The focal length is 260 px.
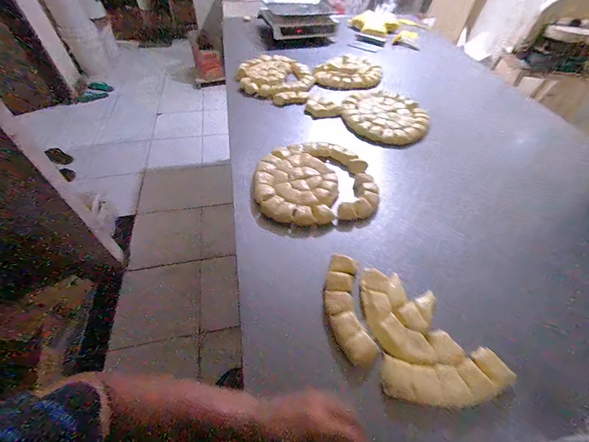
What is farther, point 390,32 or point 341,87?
point 390,32

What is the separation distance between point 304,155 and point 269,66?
555mm

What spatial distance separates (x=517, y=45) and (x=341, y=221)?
212.2 cm

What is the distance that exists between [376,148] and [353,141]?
7.3cm

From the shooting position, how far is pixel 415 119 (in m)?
0.856

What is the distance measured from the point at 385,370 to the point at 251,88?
92.5 centimetres

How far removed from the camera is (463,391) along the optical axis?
387mm

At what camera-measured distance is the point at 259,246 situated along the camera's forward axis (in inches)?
20.40

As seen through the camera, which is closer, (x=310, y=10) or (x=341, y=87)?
(x=341, y=87)

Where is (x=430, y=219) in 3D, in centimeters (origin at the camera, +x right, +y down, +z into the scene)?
(31.7, -0.4, 61.3)

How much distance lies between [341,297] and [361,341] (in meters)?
0.074

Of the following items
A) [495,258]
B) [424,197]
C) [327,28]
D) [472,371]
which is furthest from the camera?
[327,28]

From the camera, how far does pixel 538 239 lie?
1.771 ft

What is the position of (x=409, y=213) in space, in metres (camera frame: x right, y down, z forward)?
(0.272, -0.019, 0.623)

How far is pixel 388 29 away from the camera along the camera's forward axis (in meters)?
1.340

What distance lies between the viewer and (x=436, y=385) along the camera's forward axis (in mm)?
393

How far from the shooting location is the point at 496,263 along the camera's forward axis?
20.88 inches

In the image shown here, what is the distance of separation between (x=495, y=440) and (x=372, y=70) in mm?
1174

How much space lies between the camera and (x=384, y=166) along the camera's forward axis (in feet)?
2.360

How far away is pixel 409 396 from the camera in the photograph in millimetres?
389

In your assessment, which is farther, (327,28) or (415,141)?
(327,28)

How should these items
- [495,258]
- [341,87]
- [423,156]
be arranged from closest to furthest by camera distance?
1. [495,258]
2. [423,156]
3. [341,87]

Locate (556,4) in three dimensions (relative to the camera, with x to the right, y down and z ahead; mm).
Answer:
(1522, -1258, 1532)
